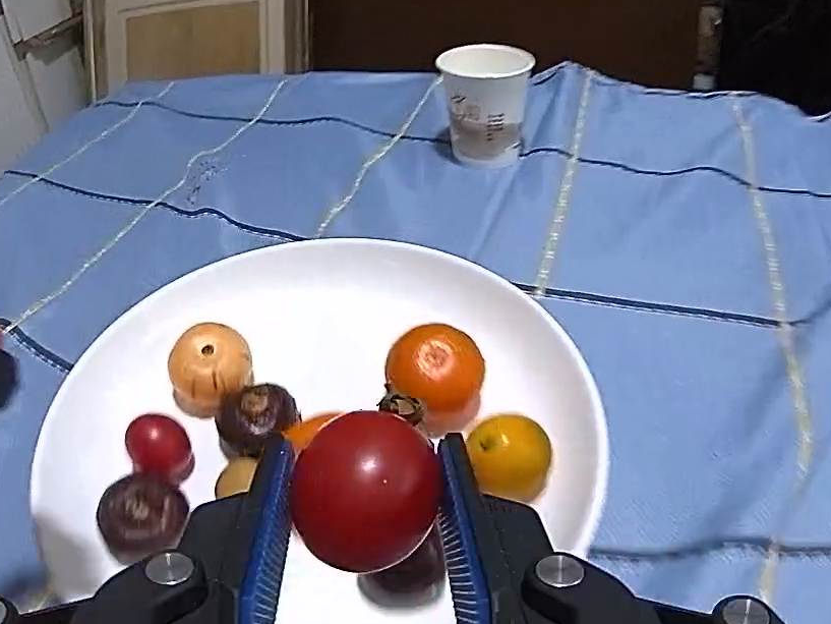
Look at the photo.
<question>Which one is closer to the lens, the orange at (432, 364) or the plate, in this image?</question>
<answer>The orange</answer>
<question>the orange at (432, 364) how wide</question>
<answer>About 43 mm</answer>
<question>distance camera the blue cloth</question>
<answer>About 304 mm</answer>
